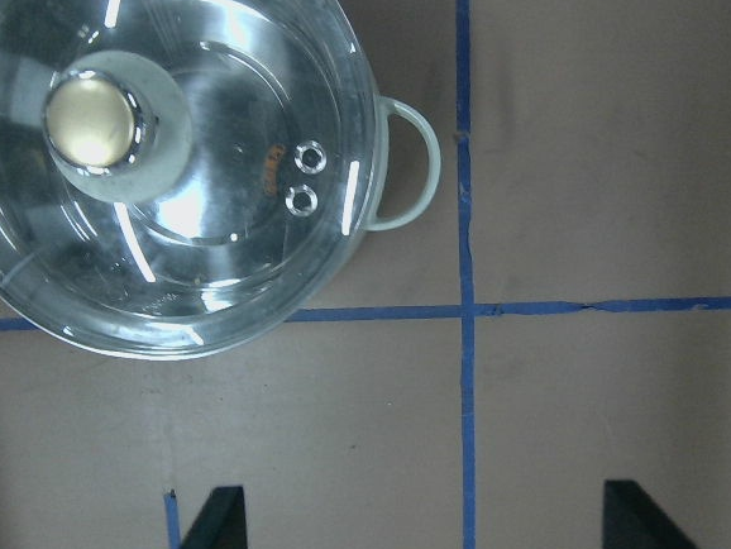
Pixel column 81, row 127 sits 25.3cm from the camera.
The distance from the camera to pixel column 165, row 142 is 27.5cm.
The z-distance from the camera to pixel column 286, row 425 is 47.5cm.
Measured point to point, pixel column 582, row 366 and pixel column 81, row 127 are 38.0cm apart.
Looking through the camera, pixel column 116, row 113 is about 25.3cm away.
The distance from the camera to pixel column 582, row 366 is 45.8cm.
